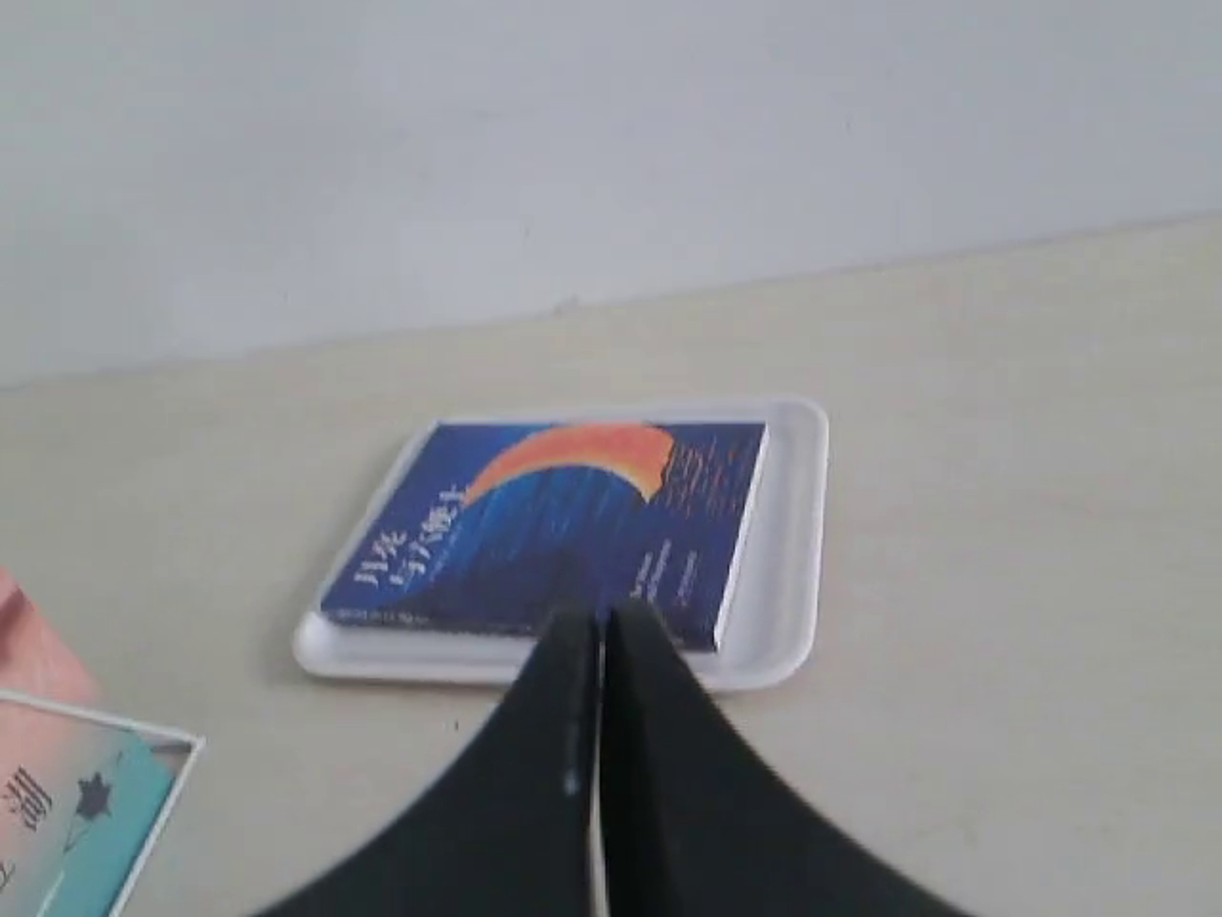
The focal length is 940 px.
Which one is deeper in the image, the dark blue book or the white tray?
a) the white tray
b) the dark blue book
b
